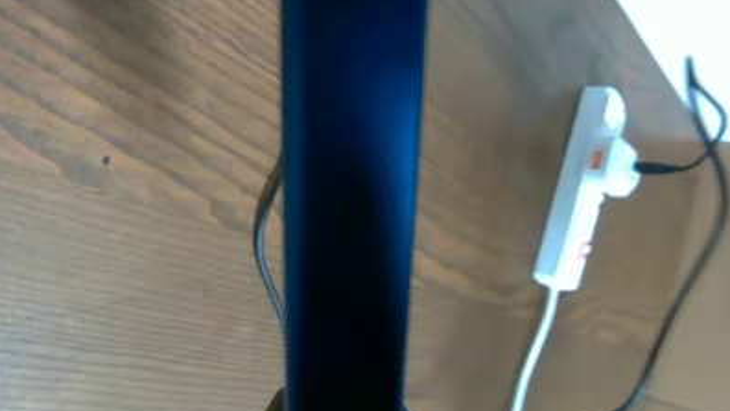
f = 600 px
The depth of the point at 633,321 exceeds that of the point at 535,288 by 22.4 centimeters.
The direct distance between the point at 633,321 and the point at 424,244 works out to 50.7 centimeters.
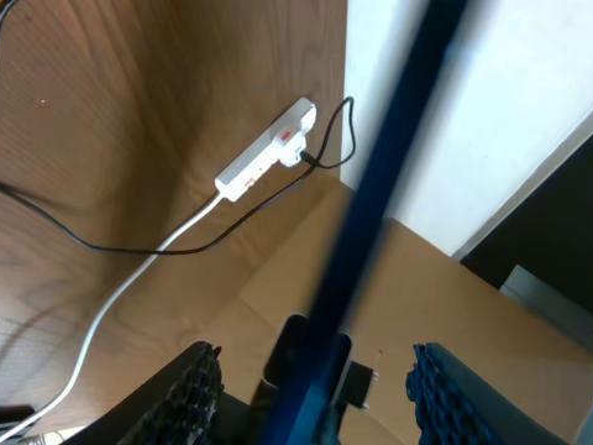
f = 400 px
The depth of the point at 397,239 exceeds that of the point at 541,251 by 21.6 centimeters.
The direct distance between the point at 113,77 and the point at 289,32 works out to 25.1 centimeters.
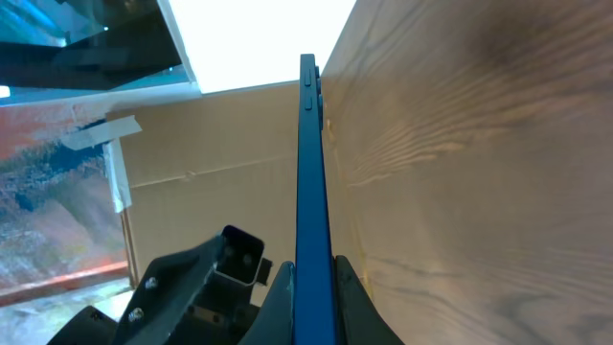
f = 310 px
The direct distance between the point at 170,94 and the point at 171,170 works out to 21.4 centimeters.
